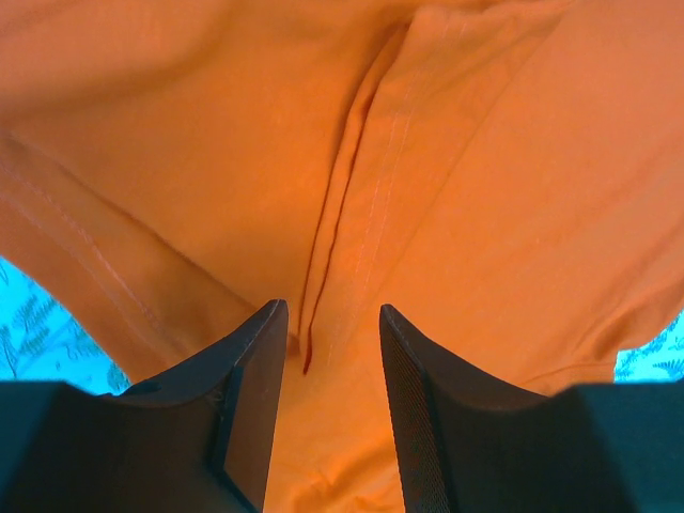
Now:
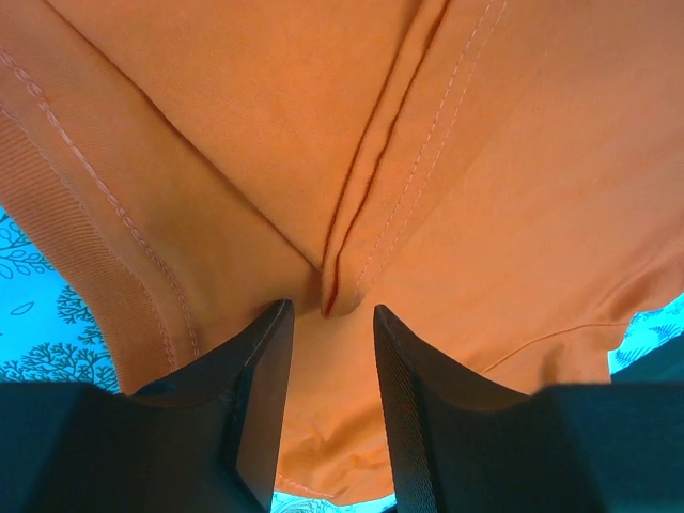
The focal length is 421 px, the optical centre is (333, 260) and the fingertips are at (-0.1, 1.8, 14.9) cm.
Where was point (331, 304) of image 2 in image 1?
[308, 364]
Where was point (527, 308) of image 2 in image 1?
[503, 354]
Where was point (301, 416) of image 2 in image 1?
[307, 461]
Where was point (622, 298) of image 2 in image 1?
[604, 338]
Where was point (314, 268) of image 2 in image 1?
[293, 337]
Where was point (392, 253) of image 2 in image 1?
[355, 318]
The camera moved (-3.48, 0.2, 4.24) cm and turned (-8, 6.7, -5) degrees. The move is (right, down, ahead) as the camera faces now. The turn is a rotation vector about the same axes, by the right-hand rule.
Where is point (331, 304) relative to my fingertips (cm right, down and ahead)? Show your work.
Same point in image 1: (308, 364)
Lens distortion: small
With the camera's turn undone = (308, 364) rotated by (8, -6.7, 5) degrees = (253, 300)
Parallax in x = 253 - 331 = -78 px
Pixels from centre = 253 - 333 = -80 px
Depth = (focal length * move right - pixels from centre * move ahead) / parallax = (421 * (-3.48) - (-80) * 4.24) / (-78) = (-1465.08 - (-339.2)) / (-78) = -1125.88 / (-78) = 14.4 cm
Right of the camera = (x - centre x) * depth / focal length = (331 - 333) * 14.4 / 421 = -0.1 cm
Down from the camera = (y - centre y) * depth / focal length = (304 - 260) * 14.4 / 421 = 1.5 cm
Offset = (right, down, depth) - fingertips = (-0.1, 1.5, 14.4) - (-0.1, 1.8, 14.9) = (0.0, -0.3, -0.5) cm
Between the fingers? yes
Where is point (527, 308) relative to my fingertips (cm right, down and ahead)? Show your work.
Same point in image 1: (503, 354)
Lens distortion: small
With the camera's turn undone = (503, 354) rotated by (8, -6.7, 5) degrees = (439, 303)
Parallax in x = 439 - 527 = -88 px
Pixels from centre = 439 - 333 = 106 px
Depth = (focal length * move right - pixels from centre * move ahead) / parallax = (421 * (-3.48) - 106 * 4.24) / (-88) = (-1465.08 - 449.44) / (-88) = -1914.52 / (-88) = 21.8 cm
Right of the camera = (x - centre x) * depth / focal length = (527 - 333) * 21.8 / 421 = 10.0 cm
Down from the camera = (y - centre y) * depth / focal length = (308 - 260) * 21.8 / 421 = 2.5 cm
Offset = (right, down, depth) - fingertips = (10.0, 2.5, 21.8) - (-0.1, 1.8, 14.9) = (10.1, 0.7, 6.9) cm
Between the fingers? no
